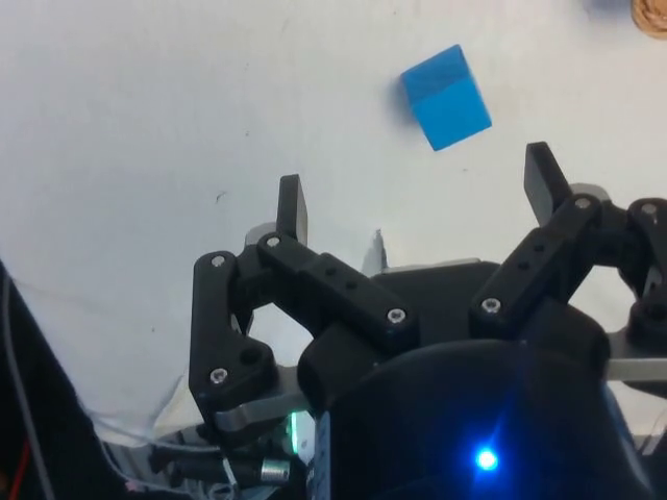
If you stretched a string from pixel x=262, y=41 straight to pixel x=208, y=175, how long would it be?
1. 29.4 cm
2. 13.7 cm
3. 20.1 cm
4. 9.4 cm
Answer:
2.
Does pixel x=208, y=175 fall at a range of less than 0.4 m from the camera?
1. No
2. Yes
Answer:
1.
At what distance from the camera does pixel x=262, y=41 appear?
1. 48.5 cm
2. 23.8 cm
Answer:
1.
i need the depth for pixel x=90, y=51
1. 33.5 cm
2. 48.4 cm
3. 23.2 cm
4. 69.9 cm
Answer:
2.
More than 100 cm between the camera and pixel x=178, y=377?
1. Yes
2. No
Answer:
2.
